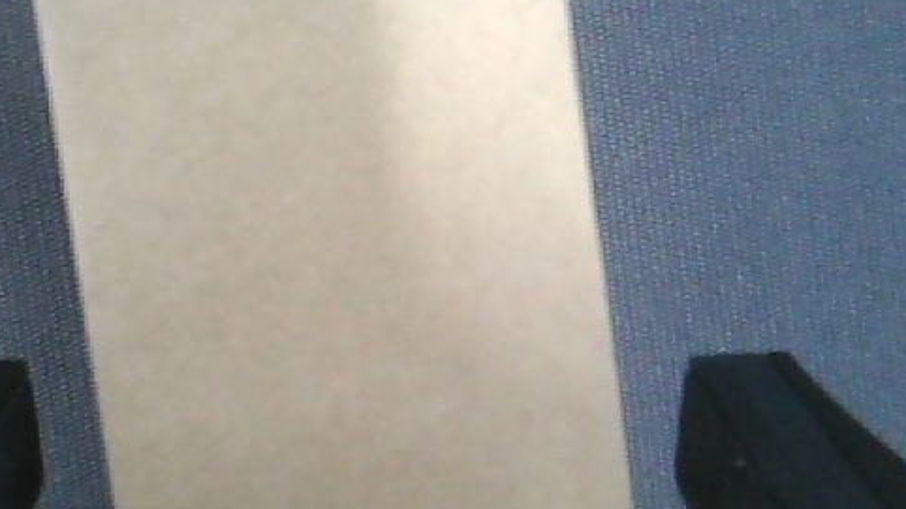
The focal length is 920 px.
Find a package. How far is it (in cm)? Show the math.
Pixel: (316, 173)
Endpoints: (69, 224), (585, 156)
Span in pixels = √((585 − 69)² + (224 − 156)²) = 520 px
Physical span ≈ 5.5 cm
Depth = focal length × physical span ÷ span in pixels = 920 × 5.5 ÷ 520 = 9.7 cm
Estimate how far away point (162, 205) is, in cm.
9.6
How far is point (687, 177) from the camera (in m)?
0.245
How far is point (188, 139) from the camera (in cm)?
9.5
